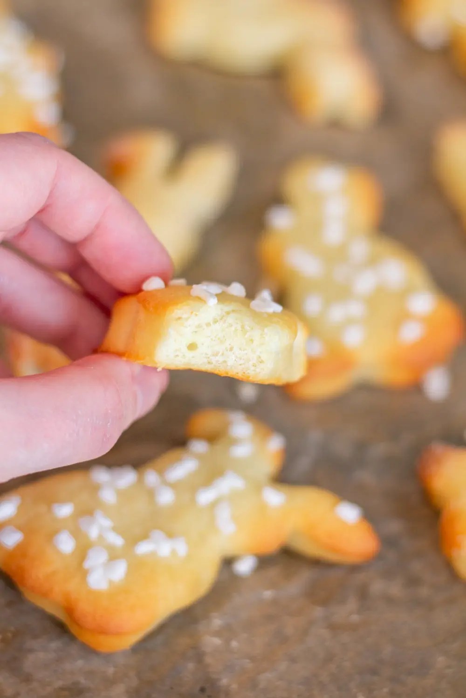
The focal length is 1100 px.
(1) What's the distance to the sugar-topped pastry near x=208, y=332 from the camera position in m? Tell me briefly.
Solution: 0.258 meters.
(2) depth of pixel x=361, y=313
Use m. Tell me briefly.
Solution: Estimated at 0.349 meters.
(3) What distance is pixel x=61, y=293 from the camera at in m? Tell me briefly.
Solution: Looks like 0.298 meters.
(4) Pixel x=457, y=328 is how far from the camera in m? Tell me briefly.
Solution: 0.350 meters or so.
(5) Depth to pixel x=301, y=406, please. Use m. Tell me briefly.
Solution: 0.338 meters, roughly.
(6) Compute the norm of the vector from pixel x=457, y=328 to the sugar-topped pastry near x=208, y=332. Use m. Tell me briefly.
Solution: Approximately 0.120 meters.
